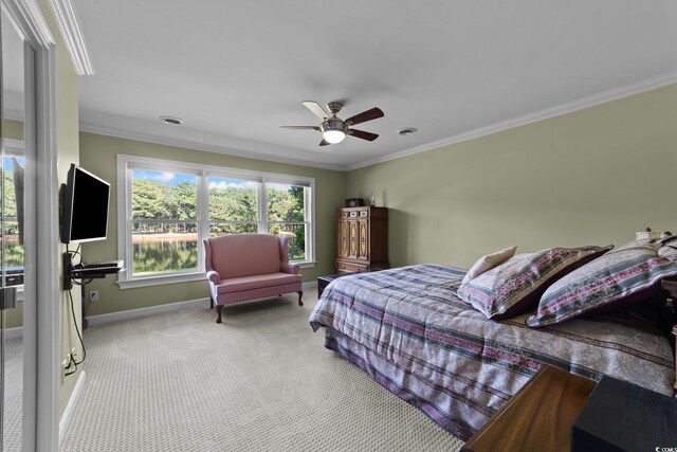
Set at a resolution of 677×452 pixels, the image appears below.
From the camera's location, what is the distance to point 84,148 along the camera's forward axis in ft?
11.4

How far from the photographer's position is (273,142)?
4.36 m

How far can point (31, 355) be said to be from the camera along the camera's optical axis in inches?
53.6

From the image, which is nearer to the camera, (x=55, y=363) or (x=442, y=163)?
(x=55, y=363)

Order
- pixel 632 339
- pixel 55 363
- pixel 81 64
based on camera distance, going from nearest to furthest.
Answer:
pixel 632 339, pixel 55 363, pixel 81 64

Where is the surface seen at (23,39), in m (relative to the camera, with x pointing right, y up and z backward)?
(-1.52, 0.90, -1.32)

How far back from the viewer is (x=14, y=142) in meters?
1.23

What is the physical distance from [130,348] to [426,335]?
294 centimetres

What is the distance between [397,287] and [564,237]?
2.20 m

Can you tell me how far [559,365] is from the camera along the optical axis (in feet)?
3.97

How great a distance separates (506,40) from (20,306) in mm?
3280

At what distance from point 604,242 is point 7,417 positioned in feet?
14.9

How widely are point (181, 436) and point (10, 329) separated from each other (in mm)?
1045

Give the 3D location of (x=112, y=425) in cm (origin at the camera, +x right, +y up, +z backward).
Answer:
(-143, -126, -173)

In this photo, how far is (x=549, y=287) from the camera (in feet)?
4.85

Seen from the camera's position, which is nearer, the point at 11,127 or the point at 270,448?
the point at 11,127

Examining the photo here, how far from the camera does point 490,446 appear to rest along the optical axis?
2.03 ft

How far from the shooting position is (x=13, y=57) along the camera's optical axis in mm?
1216

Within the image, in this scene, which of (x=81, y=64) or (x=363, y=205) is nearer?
(x=81, y=64)

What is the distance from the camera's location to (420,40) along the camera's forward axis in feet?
6.50

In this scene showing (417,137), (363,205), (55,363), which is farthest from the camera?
(363,205)

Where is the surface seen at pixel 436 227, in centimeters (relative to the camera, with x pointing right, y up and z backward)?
(156, -2, -436)

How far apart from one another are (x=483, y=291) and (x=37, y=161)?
259cm
